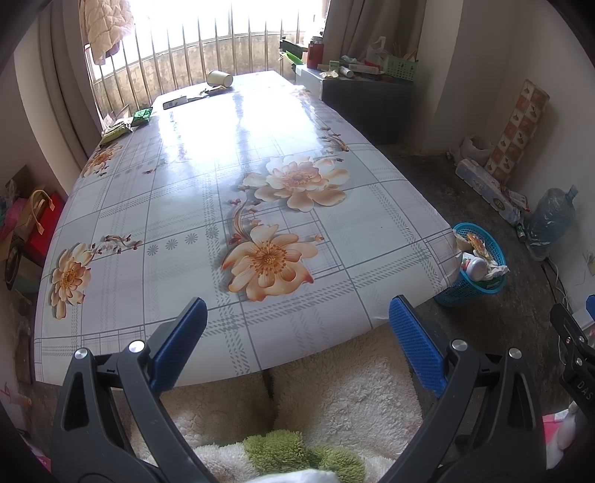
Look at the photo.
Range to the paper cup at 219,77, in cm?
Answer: 64.3
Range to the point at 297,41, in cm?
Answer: 155.0
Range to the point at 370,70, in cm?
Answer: 89.0
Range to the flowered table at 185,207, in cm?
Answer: 25.0
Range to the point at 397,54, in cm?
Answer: 86.2
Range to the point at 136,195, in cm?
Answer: 26.5
